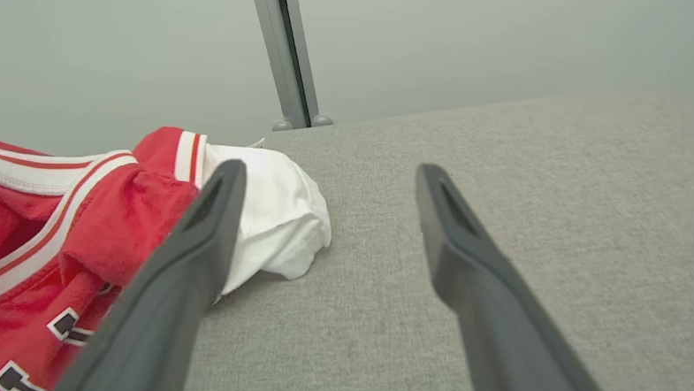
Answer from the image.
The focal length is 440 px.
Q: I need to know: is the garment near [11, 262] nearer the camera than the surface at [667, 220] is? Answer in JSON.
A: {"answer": true}
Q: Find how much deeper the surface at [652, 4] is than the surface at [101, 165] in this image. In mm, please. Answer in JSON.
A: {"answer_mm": 382}
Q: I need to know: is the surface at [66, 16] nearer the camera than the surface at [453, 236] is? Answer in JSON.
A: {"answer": false}
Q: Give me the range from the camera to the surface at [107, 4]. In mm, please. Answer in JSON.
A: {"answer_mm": 649}
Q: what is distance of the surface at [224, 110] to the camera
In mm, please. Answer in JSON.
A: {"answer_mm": 748}
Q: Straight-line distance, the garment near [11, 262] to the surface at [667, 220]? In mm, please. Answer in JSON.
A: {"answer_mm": 376}
